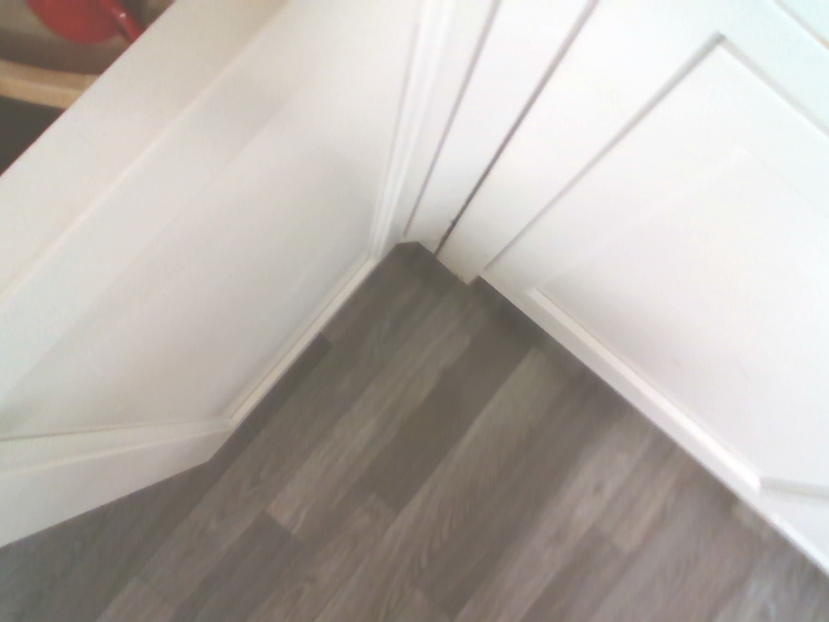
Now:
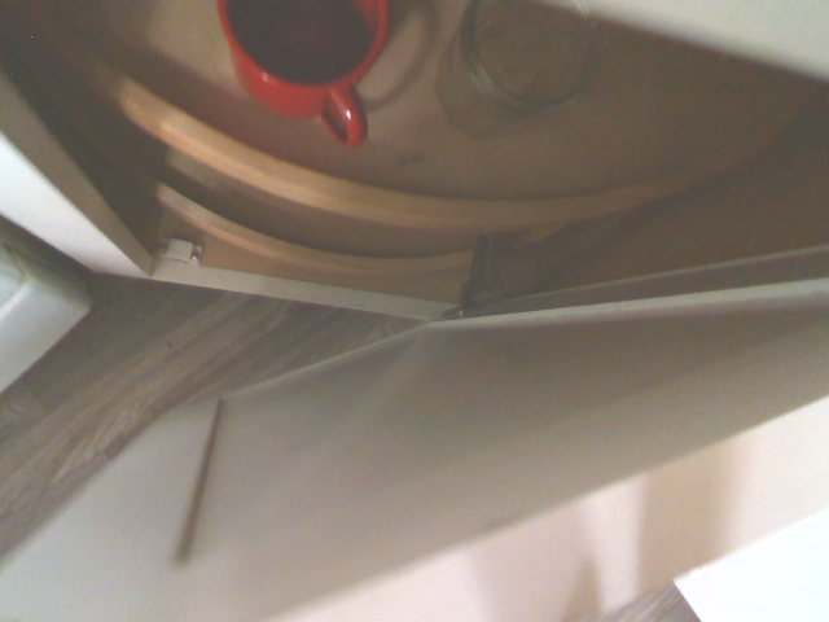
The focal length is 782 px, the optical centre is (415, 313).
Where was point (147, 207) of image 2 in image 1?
hidden
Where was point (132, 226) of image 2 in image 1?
hidden
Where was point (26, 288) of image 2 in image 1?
out of view
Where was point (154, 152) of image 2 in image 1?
hidden
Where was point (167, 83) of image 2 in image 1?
out of view
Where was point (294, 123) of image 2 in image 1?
[102, 43]
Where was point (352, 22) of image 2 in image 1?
out of view
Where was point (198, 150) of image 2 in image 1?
[20, 84]
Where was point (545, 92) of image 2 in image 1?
out of view
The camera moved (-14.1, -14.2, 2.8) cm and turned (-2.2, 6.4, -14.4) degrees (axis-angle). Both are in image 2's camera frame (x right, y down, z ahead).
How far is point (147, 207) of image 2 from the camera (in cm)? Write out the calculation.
Match in image 1: hidden, so can't triangulate
Depth ≈ 77.0 cm
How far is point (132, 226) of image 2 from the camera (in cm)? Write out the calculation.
Match in image 1: hidden, so can't triangulate
Depth ≈ 77.5 cm
